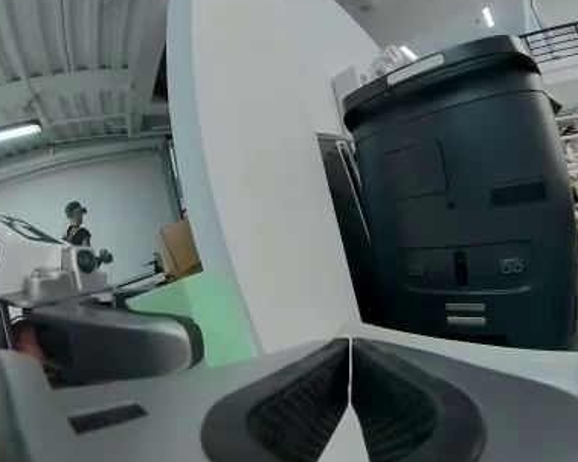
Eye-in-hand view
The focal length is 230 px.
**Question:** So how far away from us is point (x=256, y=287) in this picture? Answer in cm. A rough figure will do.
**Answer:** 37 centimeters.

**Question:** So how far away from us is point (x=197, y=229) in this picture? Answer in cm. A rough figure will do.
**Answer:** 46 centimeters.

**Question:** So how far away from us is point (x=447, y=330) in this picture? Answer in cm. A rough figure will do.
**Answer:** 47 centimeters.

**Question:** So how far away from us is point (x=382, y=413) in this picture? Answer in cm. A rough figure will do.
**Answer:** 8 centimeters.

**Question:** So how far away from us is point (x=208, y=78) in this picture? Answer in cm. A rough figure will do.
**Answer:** 33 centimeters.

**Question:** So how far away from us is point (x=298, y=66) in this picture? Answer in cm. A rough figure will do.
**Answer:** 44 centimeters.

